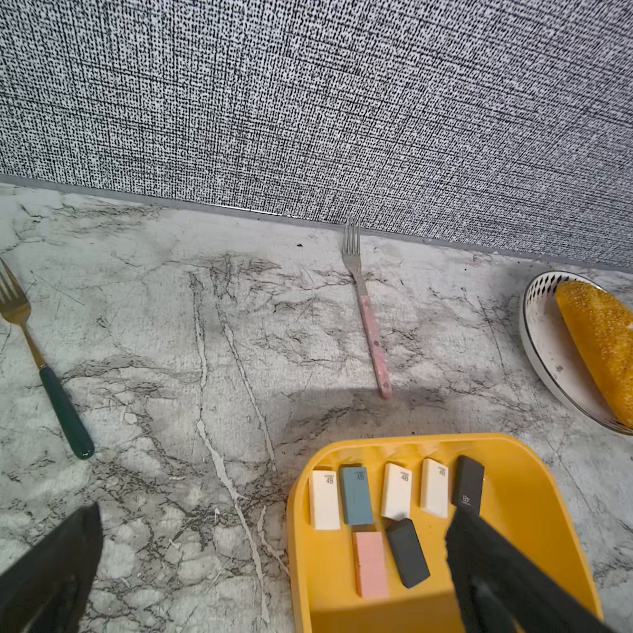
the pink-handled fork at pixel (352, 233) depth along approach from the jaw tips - 395 mm
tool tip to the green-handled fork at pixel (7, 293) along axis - 240 mm
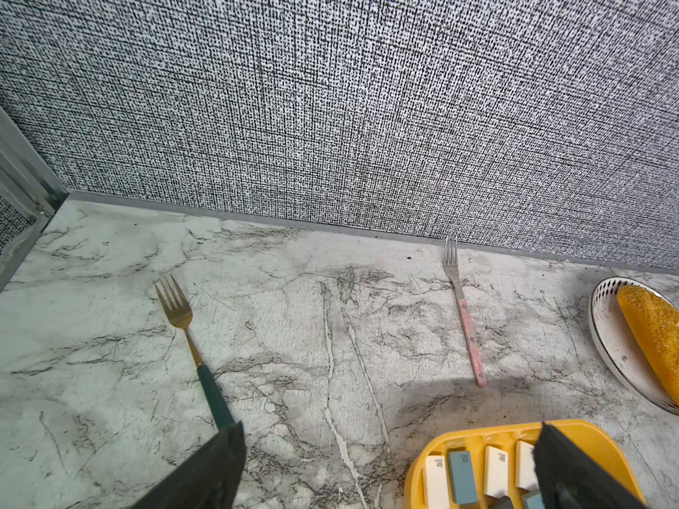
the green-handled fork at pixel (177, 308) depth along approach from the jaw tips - 219 mm
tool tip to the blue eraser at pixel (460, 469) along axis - 124 mm
